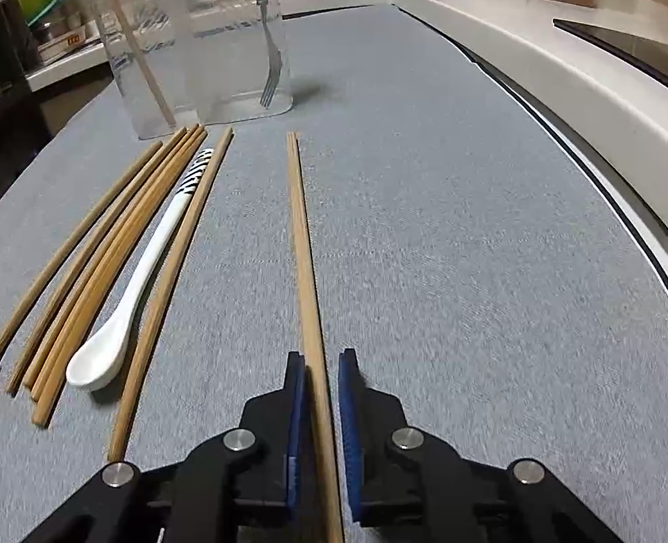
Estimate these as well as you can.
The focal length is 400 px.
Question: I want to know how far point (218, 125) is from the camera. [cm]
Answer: 29.5 cm or so.

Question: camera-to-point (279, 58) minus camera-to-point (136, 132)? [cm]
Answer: Estimated -4.9 cm.

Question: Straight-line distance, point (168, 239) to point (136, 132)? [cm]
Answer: About 19.7 cm.

